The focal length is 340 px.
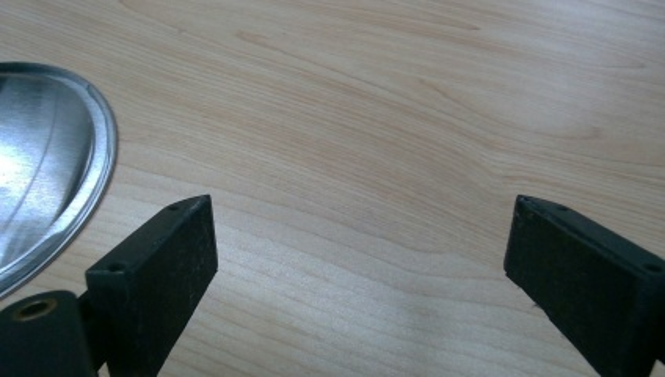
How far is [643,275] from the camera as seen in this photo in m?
0.059

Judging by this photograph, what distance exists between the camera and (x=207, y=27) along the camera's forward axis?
0.709 ft

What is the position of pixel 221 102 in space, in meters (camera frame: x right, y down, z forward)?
(-0.061, -0.047, 0.188)

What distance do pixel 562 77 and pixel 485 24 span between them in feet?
0.192

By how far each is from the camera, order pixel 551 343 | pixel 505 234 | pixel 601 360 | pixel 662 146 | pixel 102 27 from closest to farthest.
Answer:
pixel 601 360 < pixel 551 343 < pixel 505 234 < pixel 662 146 < pixel 102 27

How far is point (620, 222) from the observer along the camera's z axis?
0.158 m

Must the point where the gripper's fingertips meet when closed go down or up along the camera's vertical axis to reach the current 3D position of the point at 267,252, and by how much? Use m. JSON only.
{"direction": "down", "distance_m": 0.022}

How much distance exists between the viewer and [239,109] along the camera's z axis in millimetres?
186

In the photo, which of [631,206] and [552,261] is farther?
[631,206]

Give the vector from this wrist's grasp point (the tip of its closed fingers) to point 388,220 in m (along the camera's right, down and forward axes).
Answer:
(0.017, 0.008, 0.045)

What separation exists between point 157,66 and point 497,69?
0.201 metres

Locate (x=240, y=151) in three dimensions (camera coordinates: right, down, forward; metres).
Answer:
(-0.046, -0.019, 0.173)

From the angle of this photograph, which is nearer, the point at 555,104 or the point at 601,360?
the point at 601,360

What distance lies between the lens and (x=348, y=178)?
16.7 cm

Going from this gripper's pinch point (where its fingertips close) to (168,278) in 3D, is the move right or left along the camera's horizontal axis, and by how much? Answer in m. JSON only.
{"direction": "left", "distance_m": 0.044}

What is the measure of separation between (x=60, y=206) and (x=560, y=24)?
305 millimetres

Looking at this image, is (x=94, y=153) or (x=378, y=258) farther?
(x=94, y=153)

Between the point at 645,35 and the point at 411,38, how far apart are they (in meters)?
0.149

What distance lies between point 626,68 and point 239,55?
0.232 metres

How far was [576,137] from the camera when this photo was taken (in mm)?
179

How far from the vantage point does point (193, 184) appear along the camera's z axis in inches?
6.48

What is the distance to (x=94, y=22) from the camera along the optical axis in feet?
0.713

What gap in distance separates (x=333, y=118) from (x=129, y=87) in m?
0.118

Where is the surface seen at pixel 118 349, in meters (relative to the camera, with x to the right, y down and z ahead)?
(-0.040, 0.030, 0.063)

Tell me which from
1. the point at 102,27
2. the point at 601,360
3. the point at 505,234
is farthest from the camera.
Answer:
the point at 102,27

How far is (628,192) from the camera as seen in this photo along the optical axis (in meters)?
0.165

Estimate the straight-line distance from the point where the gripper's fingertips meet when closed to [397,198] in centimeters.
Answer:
5.5
